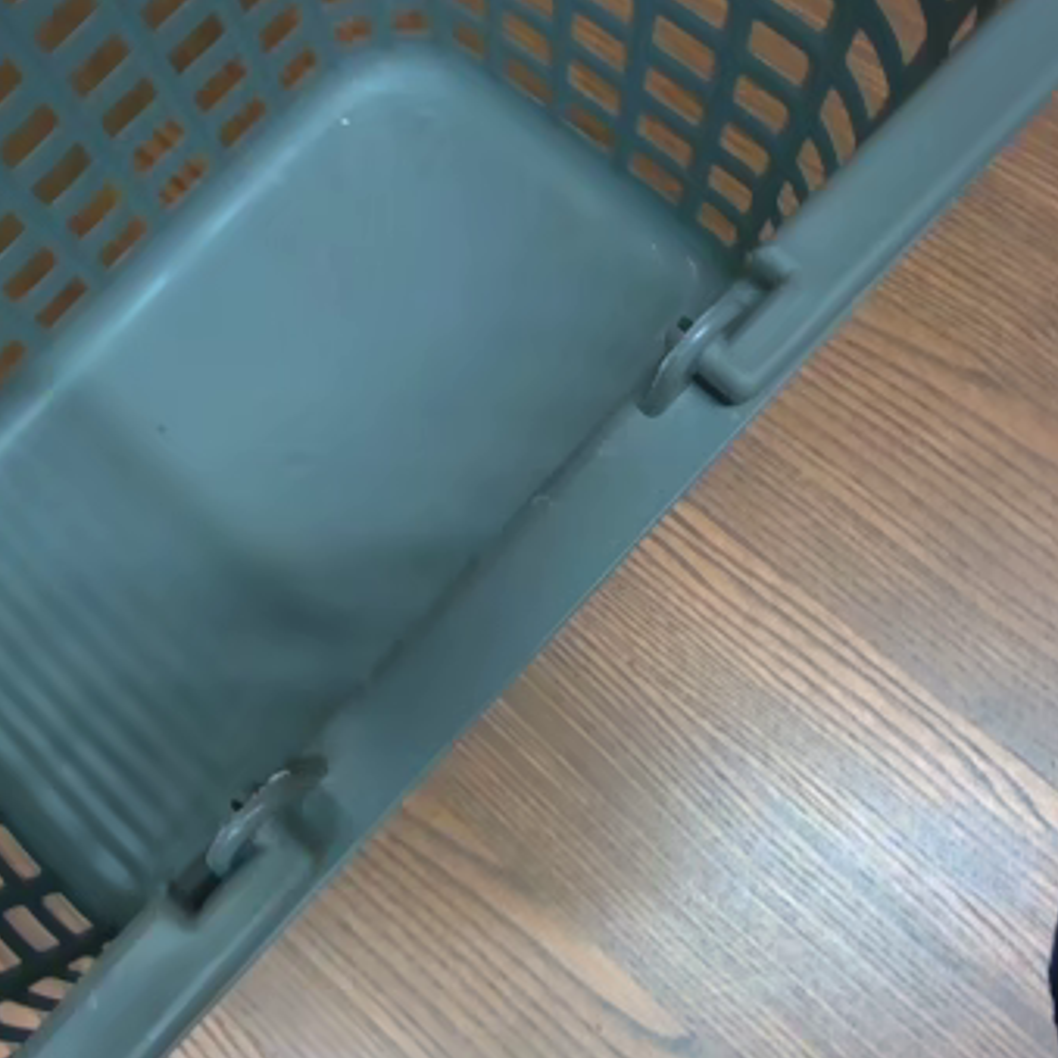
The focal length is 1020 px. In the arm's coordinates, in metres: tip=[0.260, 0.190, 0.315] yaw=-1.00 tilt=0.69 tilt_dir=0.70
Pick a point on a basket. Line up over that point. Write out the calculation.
Basket: at (238, 460)
Where the gripper would land: (539, 823)
Offset right in the picture ≈ -0.129 m
Offset up in the picture ≈ 0.149 m
Picture right, in the arm's axes = (cos(yaw), sin(yaw)) = (cos(-1.00), sin(-1.00)) = (0.540, -0.841)
Picture up, in the arm's axes = (-sin(yaw), cos(yaw)) = (0.841, 0.540)
Move = offset right × picture right + offset up × picture up = -0.129 × (0.540, -0.841) + 0.149 × (0.841, 0.540) = (0.056, 0.189) m
New position = tip + move = (0.260, 0.190) + (0.056, 0.189) = (0.316, 0.379) m
Distance to move = √(0.056² + 0.189²) = 0.197 m
Lined up already (within 0.02 m)? 0.197 ≥ 0.02, so no
